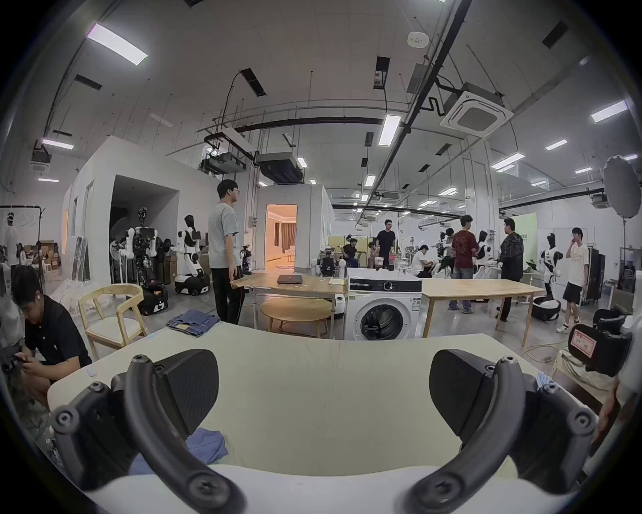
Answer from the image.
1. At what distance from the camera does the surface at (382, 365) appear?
2.4 ft
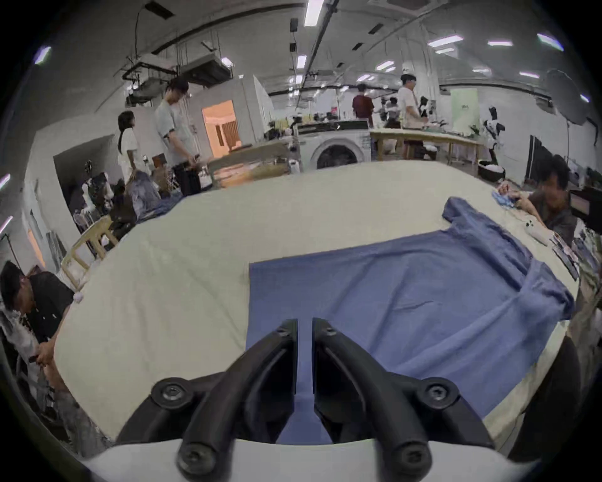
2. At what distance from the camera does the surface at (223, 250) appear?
1.3 ft
